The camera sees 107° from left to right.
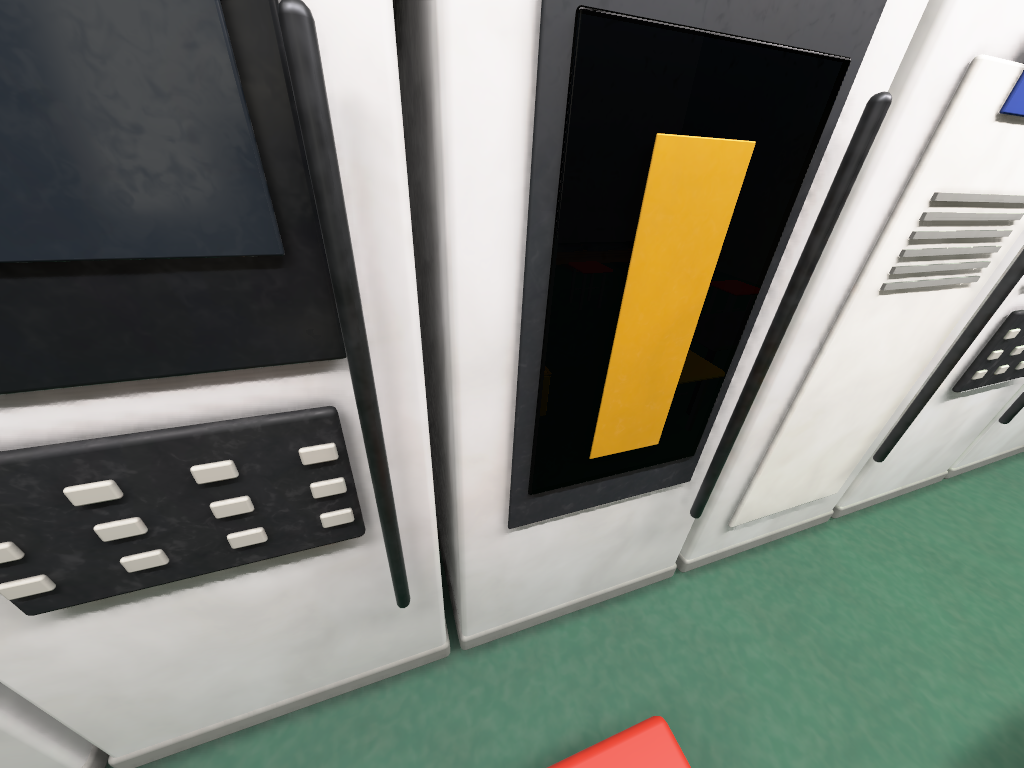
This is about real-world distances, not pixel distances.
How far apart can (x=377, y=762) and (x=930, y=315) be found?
2.431 m

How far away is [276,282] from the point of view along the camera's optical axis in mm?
621

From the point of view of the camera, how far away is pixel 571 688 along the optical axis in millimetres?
1420

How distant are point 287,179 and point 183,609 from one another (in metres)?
1.053

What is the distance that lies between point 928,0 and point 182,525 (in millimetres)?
1867

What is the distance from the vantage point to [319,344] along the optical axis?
0.695m

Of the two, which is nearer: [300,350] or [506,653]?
[300,350]

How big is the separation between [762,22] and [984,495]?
11.024 feet

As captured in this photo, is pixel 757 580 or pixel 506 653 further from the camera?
pixel 757 580

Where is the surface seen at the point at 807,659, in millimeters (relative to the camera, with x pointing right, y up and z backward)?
(1208, -1126, -1543)

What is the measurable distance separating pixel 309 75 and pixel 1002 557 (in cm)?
349.7

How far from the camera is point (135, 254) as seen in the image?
1.748 feet

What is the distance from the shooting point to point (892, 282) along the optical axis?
1.172 meters

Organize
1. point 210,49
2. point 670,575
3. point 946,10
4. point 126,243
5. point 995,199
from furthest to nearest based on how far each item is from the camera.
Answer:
point 670,575 > point 995,199 > point 946,10 > point 126,243 > point 210,49

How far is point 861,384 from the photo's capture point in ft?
4.712

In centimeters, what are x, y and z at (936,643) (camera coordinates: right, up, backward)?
(182.2, -111.3, -162.0)

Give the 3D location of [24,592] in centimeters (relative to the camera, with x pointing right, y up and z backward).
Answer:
(-93.3, -39.9, -72.2)

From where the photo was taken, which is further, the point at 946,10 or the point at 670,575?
the point at 670,575

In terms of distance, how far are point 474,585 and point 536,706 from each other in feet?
1.726

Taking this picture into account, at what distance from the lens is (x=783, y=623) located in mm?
1661

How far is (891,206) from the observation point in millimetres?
1037

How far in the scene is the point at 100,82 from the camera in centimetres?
44.4

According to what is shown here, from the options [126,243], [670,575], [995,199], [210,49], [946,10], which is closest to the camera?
[210,49]
